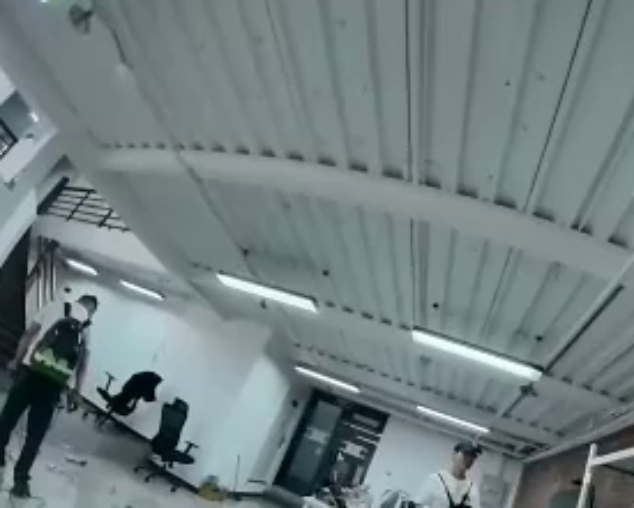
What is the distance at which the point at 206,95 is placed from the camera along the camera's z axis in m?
2.546

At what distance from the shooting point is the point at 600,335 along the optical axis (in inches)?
84.34

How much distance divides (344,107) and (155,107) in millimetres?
1618

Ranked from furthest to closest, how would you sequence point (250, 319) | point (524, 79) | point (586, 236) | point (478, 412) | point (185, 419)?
1. point (250, 319)
2. point (185, 419)
3. point (478, 412)
4. point (586, 236)
5. point (524, 79)

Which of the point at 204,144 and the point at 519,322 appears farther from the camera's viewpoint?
the point at 204,144

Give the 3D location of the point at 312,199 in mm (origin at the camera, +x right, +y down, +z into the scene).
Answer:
(-40, -417, 2877)

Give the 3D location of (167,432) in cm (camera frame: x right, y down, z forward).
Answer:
(-228.4, 233.9, 464.9)

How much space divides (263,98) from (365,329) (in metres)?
2.699

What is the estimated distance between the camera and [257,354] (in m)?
5.318

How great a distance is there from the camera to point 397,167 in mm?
2200

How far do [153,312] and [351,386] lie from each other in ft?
12.043

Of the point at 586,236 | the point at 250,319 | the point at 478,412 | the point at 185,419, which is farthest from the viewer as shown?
the point at 250,319

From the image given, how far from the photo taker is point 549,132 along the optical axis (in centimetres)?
148.4

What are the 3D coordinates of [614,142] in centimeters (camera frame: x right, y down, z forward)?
(127.9, -63.7, 128.9)

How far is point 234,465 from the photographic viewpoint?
15.985ft

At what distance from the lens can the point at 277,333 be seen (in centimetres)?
562.0

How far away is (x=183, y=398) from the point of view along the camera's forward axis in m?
5.212

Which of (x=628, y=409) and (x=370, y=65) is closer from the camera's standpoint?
(x=370, y=65)

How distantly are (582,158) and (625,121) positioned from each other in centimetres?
28.9

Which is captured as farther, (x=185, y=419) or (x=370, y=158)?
(x=185, y=419)

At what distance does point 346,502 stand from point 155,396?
3620mm

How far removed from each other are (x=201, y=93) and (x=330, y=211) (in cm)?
123.9

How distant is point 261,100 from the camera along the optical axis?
7.709ft
